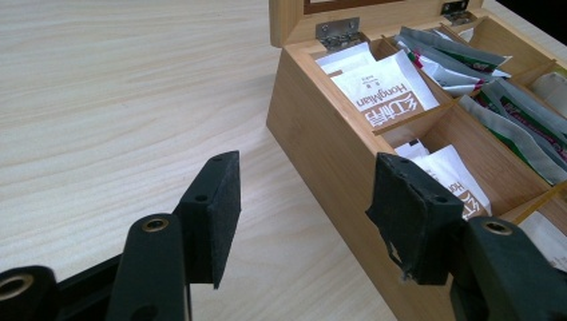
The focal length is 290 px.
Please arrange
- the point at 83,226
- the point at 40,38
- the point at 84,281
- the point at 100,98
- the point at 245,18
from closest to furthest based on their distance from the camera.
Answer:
1. the point at 84,281
2. the point at 83,226
3. the point at 100,98
4. the point at 40,38
5. the point at 245,18

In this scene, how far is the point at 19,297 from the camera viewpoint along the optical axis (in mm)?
50

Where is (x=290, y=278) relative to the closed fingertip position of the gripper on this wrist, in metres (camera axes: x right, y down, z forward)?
(-0.005, 0.065, 0.061)

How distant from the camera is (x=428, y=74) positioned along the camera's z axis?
195mm

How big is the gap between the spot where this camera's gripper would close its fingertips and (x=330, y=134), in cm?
6.2

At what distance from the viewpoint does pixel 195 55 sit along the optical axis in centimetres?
27.3

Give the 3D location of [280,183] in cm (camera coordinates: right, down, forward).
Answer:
(-0.1, 1.7, 20.9)

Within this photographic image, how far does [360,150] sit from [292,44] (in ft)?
0.269

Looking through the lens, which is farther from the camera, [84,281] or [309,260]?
[309,260]

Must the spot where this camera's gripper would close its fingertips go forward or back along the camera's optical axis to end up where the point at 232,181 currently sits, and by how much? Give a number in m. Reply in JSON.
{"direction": "back", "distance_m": 0.018}

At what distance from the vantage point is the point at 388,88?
18.6 centimetres

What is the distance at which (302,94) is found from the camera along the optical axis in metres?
0.178

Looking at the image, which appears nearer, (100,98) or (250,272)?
(250,272)

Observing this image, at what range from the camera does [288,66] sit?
183 mm

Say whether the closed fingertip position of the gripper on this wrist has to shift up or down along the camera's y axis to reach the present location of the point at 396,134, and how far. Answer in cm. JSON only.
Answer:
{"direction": "up", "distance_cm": 2.1}

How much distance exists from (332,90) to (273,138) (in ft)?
0.262

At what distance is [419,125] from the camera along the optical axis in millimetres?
175

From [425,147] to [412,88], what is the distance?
0.040m

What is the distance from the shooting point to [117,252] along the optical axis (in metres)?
0.164

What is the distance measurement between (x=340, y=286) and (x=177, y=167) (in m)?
0.133

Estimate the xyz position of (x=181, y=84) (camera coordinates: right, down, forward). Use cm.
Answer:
(-8.6, -6.4, 24.8)

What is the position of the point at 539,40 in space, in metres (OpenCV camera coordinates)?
(0.387, -0.179, 0.433)

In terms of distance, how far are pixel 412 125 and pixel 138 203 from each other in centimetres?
17.4

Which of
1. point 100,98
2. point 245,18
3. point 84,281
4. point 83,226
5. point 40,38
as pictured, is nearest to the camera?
point 84,281

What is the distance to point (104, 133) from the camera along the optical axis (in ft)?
0.678

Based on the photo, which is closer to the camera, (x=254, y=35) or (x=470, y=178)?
(x=470, y=178)

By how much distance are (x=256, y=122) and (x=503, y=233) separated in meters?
0.194
